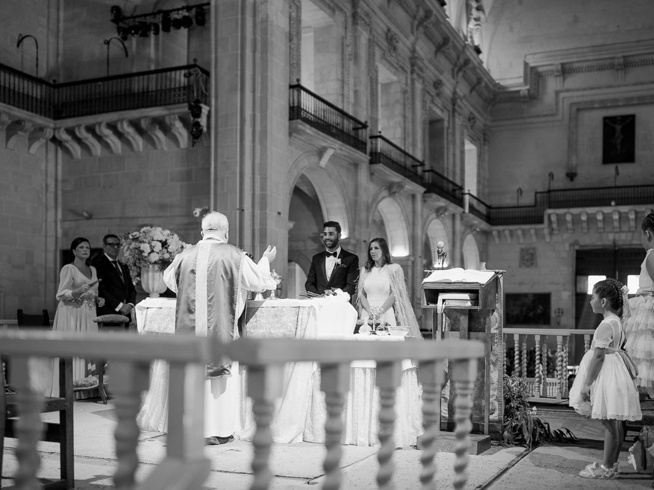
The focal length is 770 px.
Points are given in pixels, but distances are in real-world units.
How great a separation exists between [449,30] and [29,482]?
21186 millimetres

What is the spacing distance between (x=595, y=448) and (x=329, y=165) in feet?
33.5

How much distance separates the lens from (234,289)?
5.72 metres

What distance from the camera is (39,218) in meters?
12.9

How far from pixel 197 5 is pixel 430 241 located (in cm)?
1251

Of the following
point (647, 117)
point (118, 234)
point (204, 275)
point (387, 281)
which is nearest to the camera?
point (204, 275)

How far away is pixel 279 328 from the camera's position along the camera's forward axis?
231 inches

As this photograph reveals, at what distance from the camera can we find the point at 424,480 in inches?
87.6

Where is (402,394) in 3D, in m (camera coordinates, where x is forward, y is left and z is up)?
(5.71, -0.56, -1.11)

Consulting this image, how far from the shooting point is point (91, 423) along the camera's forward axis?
6258 millimetres

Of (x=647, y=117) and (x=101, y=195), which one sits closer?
(x=101, y=195)

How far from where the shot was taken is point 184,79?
12859 mm

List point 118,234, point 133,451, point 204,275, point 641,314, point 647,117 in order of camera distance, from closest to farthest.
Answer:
point 133,451 < point 641,314 < point 204,275 < point 118,234 < point 647,117

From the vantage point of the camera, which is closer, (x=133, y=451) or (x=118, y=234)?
(x=133, y=451)

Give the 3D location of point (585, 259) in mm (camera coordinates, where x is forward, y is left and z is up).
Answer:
(25860, -8677, -494)

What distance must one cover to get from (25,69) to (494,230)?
59.1 feet

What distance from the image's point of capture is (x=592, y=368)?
4742 millimetres

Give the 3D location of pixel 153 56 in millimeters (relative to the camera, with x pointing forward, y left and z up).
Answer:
(13500, 3039, 3296)

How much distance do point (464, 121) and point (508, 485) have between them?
2152 centimetres

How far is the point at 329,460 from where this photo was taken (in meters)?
1.92

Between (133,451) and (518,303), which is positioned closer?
(133,451)

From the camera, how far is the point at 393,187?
1834 cm

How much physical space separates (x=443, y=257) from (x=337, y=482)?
15.4ft
